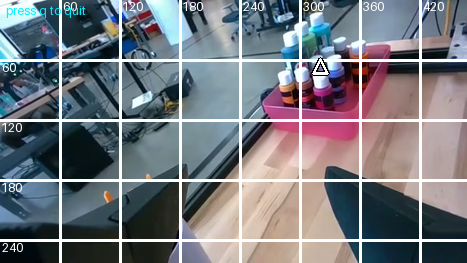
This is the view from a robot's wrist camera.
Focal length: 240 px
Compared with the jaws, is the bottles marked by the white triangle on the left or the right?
right
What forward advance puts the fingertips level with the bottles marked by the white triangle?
around 41.3 centimetres
